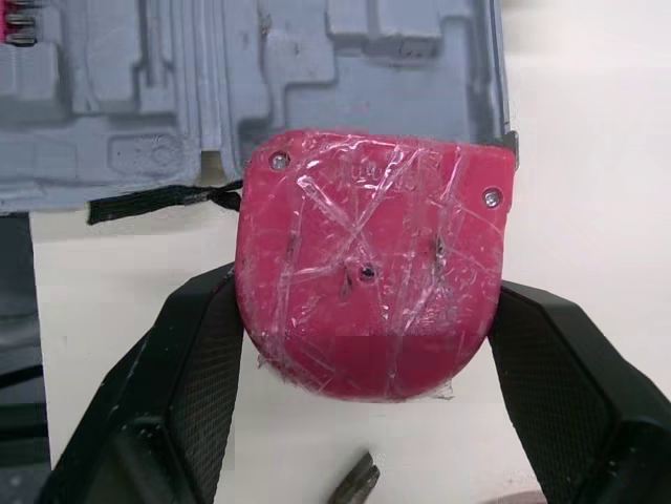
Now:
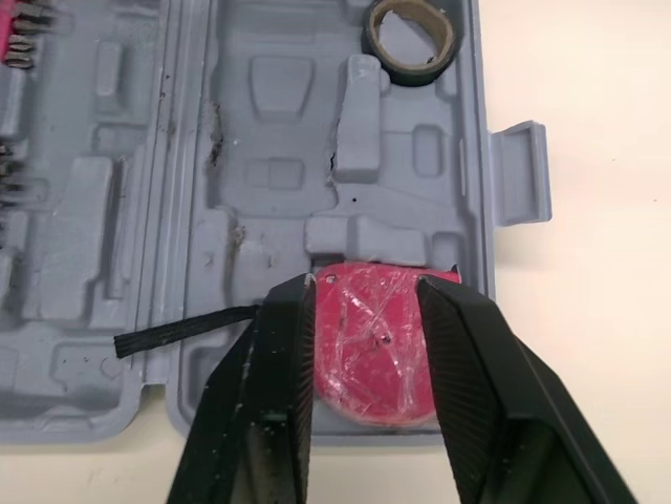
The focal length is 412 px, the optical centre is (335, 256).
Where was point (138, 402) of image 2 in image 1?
[199, 165]
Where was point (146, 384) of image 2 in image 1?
[202, 150]
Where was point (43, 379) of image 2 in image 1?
[103, 168]
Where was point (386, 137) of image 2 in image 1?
out of view
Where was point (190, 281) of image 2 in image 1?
[229, 60]
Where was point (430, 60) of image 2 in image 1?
out of view
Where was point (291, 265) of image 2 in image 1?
[317, 50]
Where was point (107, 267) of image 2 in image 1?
[147, 55]
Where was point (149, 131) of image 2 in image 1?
out of view
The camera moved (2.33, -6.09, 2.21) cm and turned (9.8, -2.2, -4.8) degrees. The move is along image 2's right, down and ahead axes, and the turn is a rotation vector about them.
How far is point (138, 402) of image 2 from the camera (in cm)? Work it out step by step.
In image 1: (199, 165)
Lens distortion: small
With the camera's turn undone = (199, 165) rotated by (-9.8, 2.2, 4.8) degrees = (224, 228)
Disparity in y = 228 - 402 = -174 px
Pixels from centre = 228 - 256 = -28 px
Depth = (focal length × move down - pixels from centre × move ahead) / disparity = (412 × (-6.09) - (-28) × 2.21) / (-174) = (-2509.08 - (-61.88)) / (-174) = -2447.2 / (-174) = 14.1 cm
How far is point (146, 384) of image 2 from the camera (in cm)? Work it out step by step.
In image 1: (202, 150)
Lens distortion: small
With the camera's turn undone = (202, 150) rotated by (-9.8, 2.2, 4.8) degrees = (229, 214)
Disparity in y = 214 - 384 = -170 px
Pixels from centre = 214 - 256 = -42 px
Depth = (focal length × move down - pixels from centre × move ahead) / disparity = (412 × (-6.09) - (-42) × 2.21) / (-170) = (-2509.08 - (-92.82)) / (-170) = -2416.26 / (-170) = 14.2 cm
